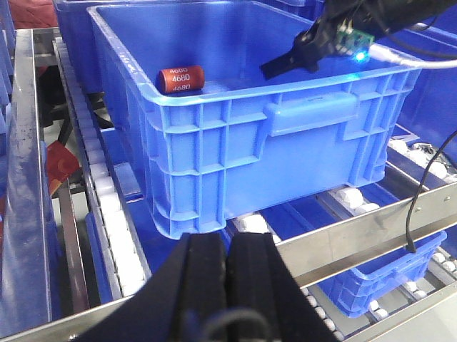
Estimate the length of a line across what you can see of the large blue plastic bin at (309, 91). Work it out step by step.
Real span ~ 43.3 cm
Edge pixels: (114, 126), (419, 72)
Span in pixels = sqrt((419 - 114)**2 + (126 - 72)**2) = 310 px
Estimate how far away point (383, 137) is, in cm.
44.4
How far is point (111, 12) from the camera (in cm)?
59.3
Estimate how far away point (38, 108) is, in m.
0.59
